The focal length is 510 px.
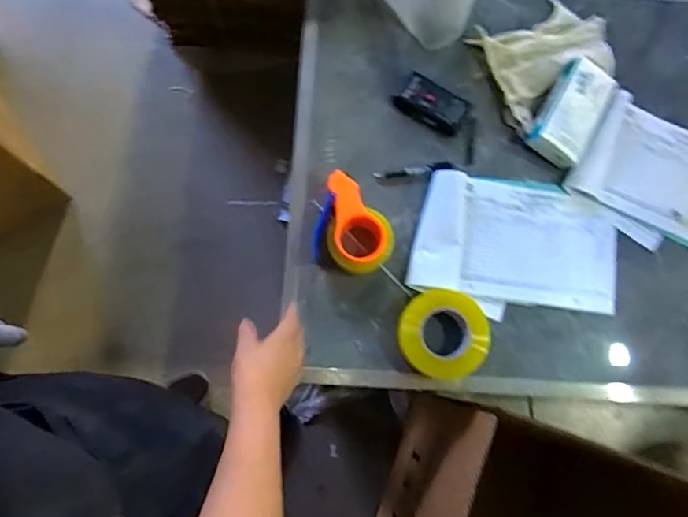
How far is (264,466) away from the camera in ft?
1.468

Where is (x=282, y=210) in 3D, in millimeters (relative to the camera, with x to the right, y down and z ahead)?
(-163, -125, 1335)

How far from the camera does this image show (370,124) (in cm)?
92.9

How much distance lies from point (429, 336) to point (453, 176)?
0.281 metres

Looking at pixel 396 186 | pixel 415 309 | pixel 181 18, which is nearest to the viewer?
pixel 415 309

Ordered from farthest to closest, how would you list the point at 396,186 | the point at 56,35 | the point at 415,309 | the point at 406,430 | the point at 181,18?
the point at 56,35, the point at 181,18, the point at 406,430, the point at 396,186, the point at 415,309

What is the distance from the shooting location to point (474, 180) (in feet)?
2.930

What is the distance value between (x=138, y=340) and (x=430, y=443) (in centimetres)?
80.7

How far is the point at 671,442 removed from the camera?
4.211ft

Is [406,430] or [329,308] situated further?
[406,430]

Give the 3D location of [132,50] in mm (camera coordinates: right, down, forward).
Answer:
(-623, -612, 1497)

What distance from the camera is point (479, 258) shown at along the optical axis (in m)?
0.869

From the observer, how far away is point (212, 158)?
1389 mm

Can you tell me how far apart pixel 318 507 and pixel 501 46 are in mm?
1058

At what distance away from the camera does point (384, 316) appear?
85.1cm

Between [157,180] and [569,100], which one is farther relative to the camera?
[157,180]

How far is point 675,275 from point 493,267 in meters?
0.311

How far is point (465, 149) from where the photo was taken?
903 millimetres

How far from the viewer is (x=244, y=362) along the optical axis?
533 mm

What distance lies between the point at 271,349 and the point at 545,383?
516 mm

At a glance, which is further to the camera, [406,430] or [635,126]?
[406,430]

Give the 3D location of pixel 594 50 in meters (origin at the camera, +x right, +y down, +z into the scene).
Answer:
(0.469, -0.388, 0.949)

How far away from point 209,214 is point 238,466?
100.7 cm
